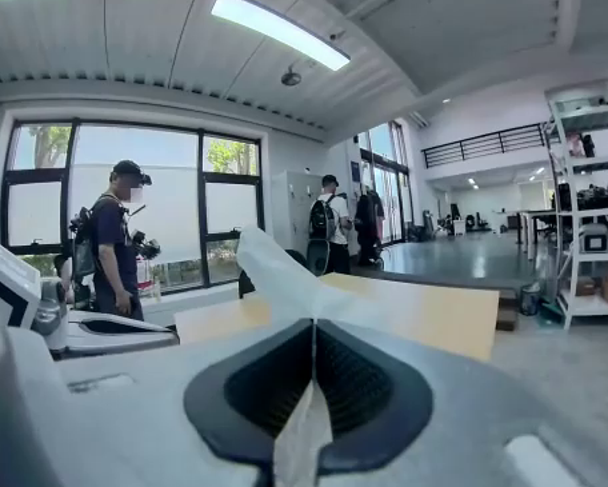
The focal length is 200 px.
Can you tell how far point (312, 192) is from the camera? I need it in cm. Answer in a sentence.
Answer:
In camera coordinates, point (312, 192) has a depth of 259.7 cm.
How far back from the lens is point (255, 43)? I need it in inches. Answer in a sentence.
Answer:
The z-distance from the camera to point (255, 43) is 48.7 in.
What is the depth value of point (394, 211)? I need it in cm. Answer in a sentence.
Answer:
The estimated depth of point (394, 211) from the camera is 439.0 cm.
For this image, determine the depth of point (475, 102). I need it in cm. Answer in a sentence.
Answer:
Point (475, 102) lies at roughly 277.9 cm from the camera.
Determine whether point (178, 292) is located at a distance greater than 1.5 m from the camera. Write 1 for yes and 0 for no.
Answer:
1
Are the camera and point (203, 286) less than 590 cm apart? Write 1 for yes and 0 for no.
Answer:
1
